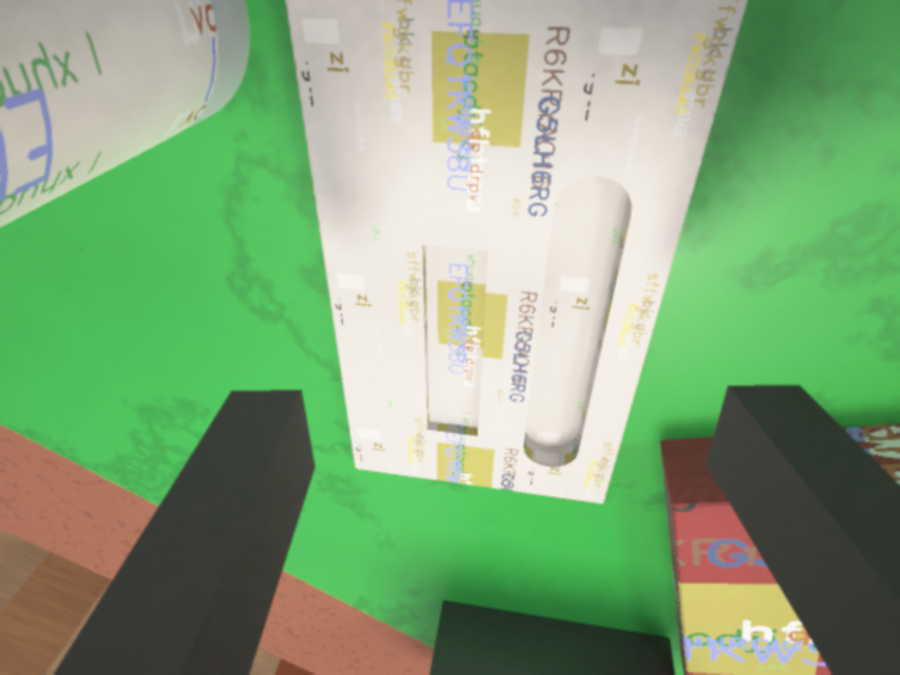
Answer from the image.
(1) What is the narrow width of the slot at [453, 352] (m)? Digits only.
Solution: 0.017
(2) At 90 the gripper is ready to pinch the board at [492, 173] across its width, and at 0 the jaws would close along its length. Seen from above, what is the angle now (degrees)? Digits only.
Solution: 89
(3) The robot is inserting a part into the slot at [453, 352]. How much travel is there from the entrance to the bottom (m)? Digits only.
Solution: 0.004
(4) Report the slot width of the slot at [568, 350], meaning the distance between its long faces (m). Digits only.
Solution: 0.018
